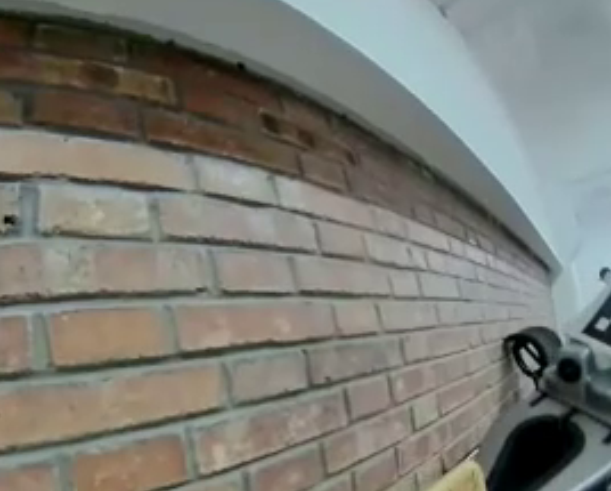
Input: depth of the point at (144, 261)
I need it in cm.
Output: I'd say 30.1 centimetres.
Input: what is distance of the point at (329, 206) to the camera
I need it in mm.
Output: Somewhere near 559 millimetres.
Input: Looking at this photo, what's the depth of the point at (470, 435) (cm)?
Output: It's about 74.3 centimetres away.
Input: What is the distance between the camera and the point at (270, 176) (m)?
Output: I'd say 0.481 metres.
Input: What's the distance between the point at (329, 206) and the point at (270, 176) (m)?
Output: That's roughly 0.117 metres.
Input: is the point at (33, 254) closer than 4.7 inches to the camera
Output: nope
